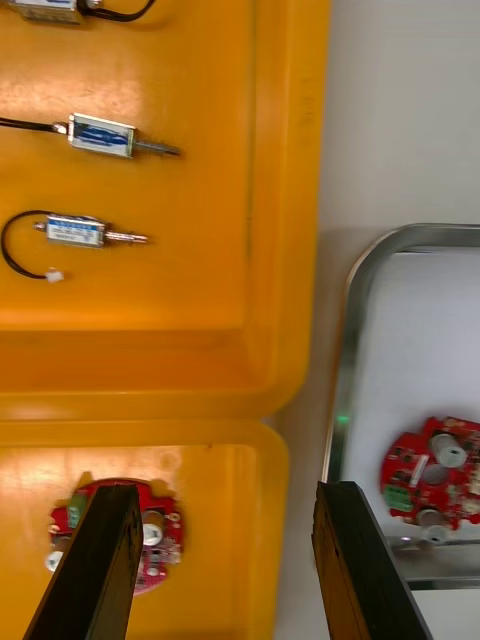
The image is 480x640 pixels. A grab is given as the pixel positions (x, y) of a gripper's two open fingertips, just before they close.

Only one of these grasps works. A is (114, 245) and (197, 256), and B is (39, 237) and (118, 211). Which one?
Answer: B

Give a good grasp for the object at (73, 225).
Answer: [[79, 194], [81, 262]]

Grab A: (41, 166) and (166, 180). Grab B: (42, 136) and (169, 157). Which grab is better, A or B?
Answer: B

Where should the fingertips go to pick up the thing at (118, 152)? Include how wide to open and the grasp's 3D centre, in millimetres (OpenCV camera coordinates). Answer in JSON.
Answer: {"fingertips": [[106, 177], [108, 99]], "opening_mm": 37, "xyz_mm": [-63, -88, 201]}

